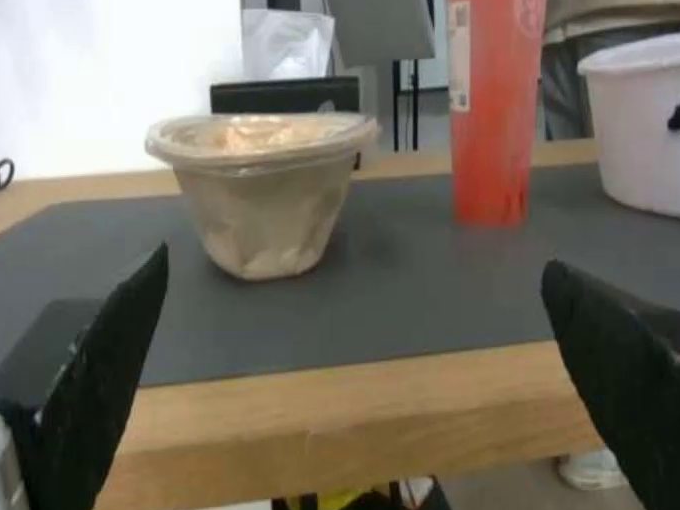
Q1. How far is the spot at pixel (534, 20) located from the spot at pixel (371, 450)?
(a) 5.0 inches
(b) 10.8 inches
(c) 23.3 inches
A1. b

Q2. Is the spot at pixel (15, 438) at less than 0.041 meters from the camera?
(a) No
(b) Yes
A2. a

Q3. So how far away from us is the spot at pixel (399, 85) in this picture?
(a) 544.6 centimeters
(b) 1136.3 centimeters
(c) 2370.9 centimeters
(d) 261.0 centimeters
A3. d

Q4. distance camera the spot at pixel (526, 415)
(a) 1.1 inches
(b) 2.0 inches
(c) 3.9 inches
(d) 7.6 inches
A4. d

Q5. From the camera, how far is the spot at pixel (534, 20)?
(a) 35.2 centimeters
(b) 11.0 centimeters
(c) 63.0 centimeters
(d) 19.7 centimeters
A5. a

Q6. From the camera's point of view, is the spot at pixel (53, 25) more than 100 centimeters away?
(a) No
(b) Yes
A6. a

